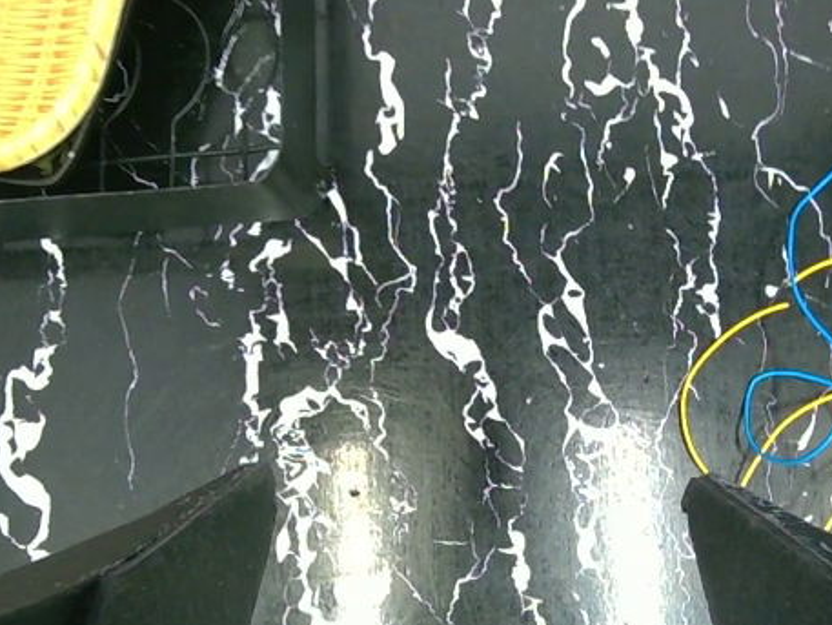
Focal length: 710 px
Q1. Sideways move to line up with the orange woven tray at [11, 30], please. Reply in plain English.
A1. I need to move sideways to line up with the orange woven tray at [11, 30], and the move is 22 cm to the left.

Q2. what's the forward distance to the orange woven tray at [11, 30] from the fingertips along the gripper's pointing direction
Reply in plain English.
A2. The remaining forward travel before the fingers are even with the orange woven tray at [11, 30] is 25 cm.

